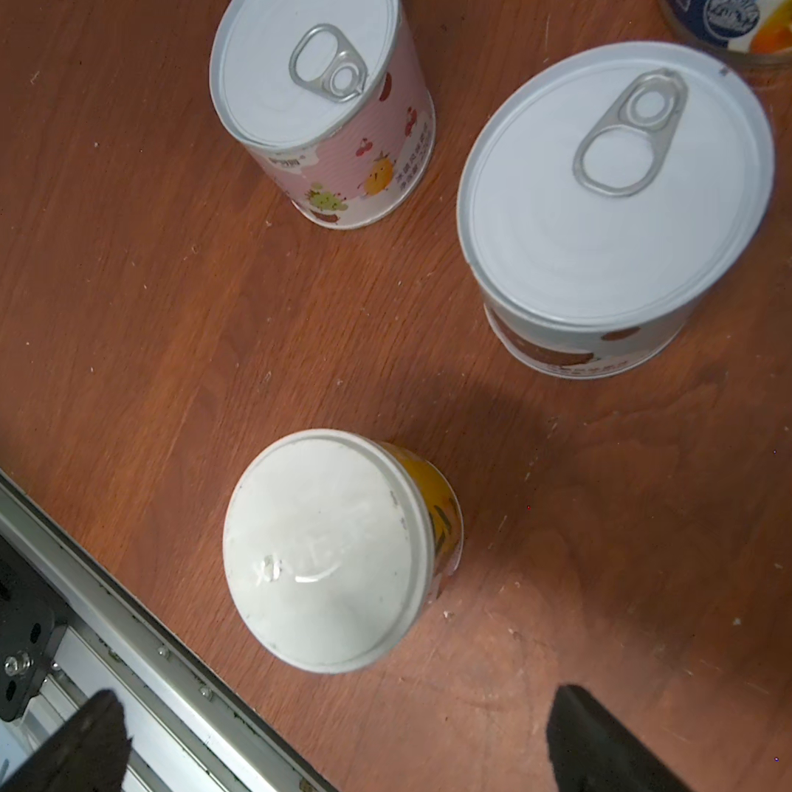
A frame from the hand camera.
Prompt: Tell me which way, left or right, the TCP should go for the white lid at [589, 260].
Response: Right.

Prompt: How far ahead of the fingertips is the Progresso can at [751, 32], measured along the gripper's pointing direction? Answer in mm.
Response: 138 mm.

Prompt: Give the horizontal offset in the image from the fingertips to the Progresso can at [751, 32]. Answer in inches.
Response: Right by 5.5 in.

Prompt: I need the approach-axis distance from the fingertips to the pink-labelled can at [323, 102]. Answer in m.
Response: 0.142 m.

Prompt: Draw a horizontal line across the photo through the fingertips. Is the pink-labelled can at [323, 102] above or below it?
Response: Above.

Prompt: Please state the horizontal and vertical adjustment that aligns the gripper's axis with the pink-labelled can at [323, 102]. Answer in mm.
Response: Left by 2 mm, up by 105 mm.

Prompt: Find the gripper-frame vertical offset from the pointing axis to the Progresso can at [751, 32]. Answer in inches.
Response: Up by 4.9 in.

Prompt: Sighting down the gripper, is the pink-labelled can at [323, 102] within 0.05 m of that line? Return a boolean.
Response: False

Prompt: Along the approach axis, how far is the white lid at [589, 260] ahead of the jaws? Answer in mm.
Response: 79 mm.

